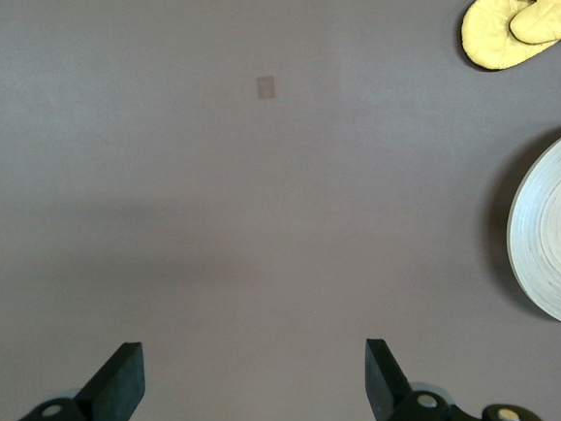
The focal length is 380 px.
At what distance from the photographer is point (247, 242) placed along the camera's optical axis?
544 mm

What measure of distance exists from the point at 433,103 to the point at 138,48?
410mm

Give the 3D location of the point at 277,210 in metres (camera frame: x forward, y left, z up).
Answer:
(0.536, 0.004, -0.001)

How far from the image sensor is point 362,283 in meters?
0.554

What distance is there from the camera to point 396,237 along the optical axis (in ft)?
1.783

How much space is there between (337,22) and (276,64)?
3.86 inches

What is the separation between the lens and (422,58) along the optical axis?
1.655 ft

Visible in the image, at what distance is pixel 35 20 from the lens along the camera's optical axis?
495 mm

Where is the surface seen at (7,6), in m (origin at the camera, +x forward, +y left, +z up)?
(0.492, 0.363, 0.271)

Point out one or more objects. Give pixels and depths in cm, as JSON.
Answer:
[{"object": "yellow oven mitt", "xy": [520, 17], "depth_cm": 47.2}]

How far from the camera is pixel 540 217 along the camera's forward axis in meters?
0.512

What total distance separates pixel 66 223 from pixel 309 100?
390mm

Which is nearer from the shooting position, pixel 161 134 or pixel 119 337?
pixel 161 134

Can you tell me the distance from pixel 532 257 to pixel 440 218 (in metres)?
0.132

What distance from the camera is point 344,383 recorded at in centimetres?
58.1

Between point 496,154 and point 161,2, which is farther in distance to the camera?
point 496,154

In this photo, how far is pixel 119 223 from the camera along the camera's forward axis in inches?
21.26
